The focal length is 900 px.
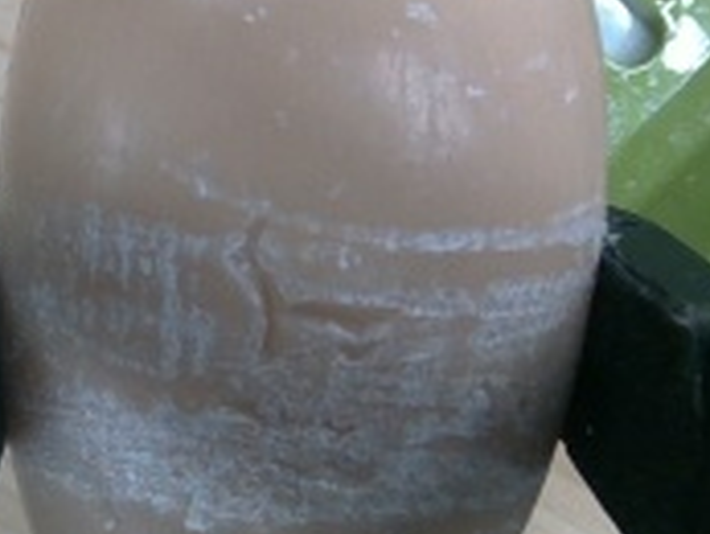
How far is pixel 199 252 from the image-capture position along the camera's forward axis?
70 mm

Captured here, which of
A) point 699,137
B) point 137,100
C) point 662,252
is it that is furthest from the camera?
point 699,137

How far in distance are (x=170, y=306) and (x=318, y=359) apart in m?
0.013

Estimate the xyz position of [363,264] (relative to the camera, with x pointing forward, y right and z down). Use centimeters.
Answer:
(7.2, 0.0, 0.0)

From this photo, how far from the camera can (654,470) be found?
83 millimetres

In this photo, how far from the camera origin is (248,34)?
0.066 m

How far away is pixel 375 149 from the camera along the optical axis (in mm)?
69

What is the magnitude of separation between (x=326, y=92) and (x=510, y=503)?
1.79 inches

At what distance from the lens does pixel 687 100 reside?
0.166 meters

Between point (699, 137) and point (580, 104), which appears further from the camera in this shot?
point (699, 137)

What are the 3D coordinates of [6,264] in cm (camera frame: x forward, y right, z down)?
(7.9, -3.2, 0.0)

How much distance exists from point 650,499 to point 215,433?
39mm

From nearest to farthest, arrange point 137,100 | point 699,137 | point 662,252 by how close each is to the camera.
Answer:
point 137,100 → point 662,252 → point 699,137

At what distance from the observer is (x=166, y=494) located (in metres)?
0.079

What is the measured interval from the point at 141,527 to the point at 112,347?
1.8cm

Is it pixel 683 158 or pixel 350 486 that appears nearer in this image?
pixel 350 486

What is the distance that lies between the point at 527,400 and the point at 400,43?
3.6 cm

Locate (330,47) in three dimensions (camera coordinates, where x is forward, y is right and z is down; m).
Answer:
(0.067, -0.002, -0.017)

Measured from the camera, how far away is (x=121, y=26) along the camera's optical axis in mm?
67

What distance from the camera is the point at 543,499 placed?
0.692ft

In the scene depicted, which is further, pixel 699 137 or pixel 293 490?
pixel 699 137

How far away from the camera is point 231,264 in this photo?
0.231 feet
